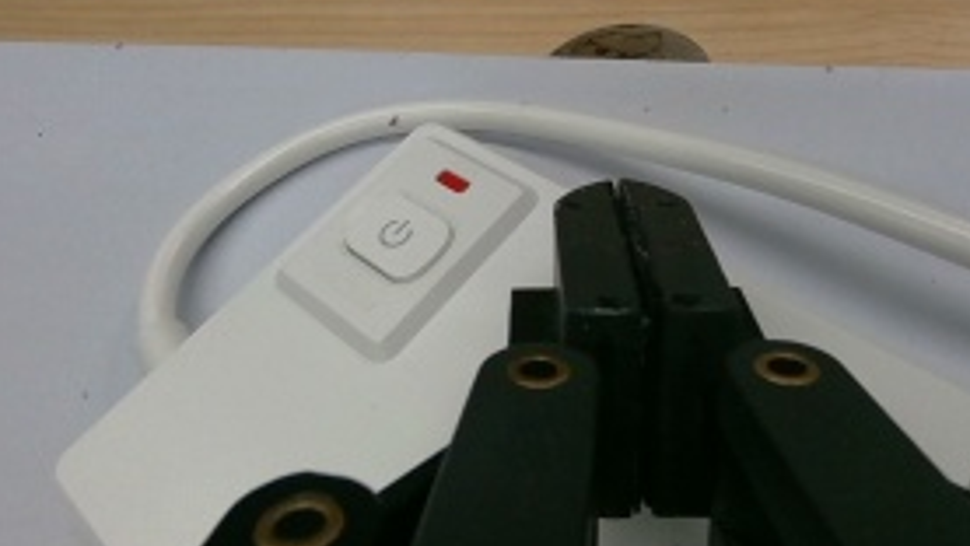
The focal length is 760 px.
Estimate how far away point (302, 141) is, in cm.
17.7
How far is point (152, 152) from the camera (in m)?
0.193
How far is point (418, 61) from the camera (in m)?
0.198
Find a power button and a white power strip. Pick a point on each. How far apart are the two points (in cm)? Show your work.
Power button: pixel (400, 236), depth ≈ 12.5 cm
White power strip: pixel (320, 379), depth ≈ 11.3 cm
Difference in the image plane ≈ 2.3 cm
Depth difference = 12.5 − 11.3 = 1.2 cm
Total distance = √(difference in the image plane² + depth difference²) = √(2.3² + 1.2²) = 2.6 cm
